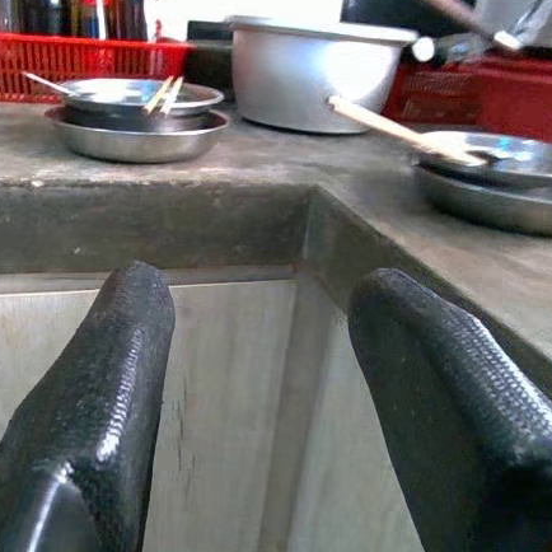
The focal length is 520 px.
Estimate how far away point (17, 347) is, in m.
0.438
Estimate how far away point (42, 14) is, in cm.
68.8
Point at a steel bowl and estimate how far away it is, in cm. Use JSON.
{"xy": [117, 145], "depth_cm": 42.6}
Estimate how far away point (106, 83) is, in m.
0.549
